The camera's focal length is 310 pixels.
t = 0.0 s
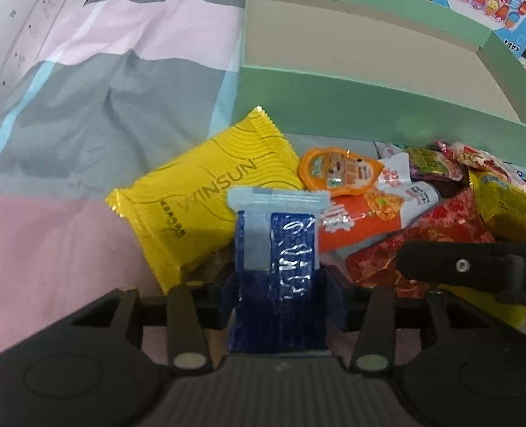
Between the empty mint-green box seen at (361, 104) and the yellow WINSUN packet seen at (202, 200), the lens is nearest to the yellow WINSUN packet.
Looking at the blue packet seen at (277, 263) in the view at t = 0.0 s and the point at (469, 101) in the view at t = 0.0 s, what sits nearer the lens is the blue packet seen at (277, 263) in the view at t = 0.0 s.
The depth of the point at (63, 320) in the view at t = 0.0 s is 0.072 metres.
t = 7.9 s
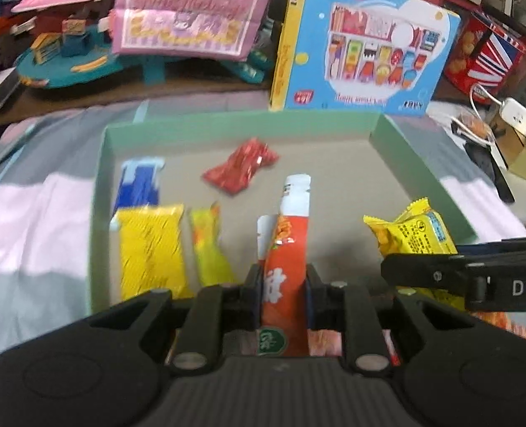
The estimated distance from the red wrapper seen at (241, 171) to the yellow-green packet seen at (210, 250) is 0.121 metres.
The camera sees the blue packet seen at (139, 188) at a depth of 0.324 metres.
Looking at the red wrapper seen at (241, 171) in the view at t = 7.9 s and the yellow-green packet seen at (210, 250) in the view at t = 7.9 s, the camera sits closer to the yellow-green packet.
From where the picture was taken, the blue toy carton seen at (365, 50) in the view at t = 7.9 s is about 0.438 metres away.
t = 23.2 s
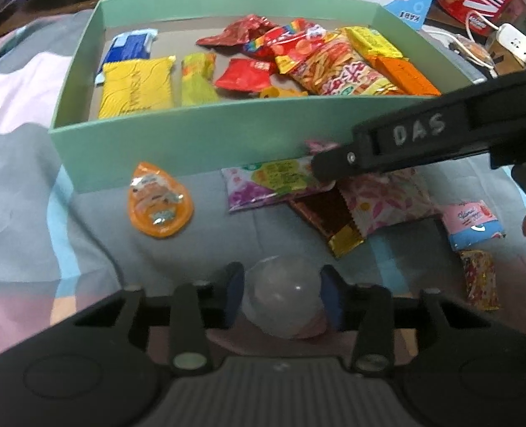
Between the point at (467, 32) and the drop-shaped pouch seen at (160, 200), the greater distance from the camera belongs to the point at (467, 32).
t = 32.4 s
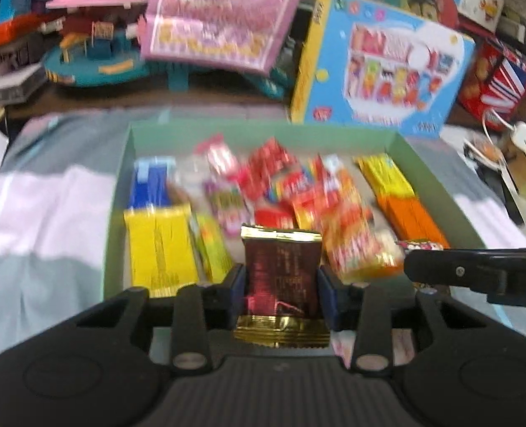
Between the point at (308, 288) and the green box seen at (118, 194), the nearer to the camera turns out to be the point at (308, 288).
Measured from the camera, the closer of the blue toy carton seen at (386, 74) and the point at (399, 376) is the point at (399, 376).
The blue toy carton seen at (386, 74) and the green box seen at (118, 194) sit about 0.455 metres from each other.
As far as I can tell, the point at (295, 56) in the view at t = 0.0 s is 0.271 metres from the camera.
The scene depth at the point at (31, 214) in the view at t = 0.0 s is 0.168 metres.
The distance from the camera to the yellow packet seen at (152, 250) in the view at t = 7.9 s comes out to 0.271 metres.
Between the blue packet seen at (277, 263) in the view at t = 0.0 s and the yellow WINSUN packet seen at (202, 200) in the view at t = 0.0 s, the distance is 0.056 metres.
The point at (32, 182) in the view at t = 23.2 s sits 0.182 metres from the camera.
